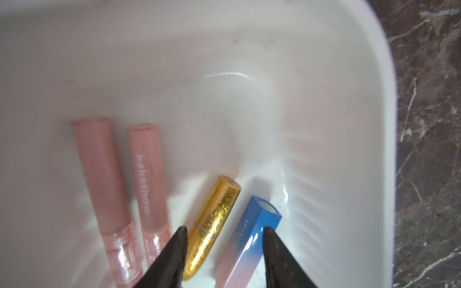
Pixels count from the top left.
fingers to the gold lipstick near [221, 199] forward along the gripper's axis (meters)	0.016
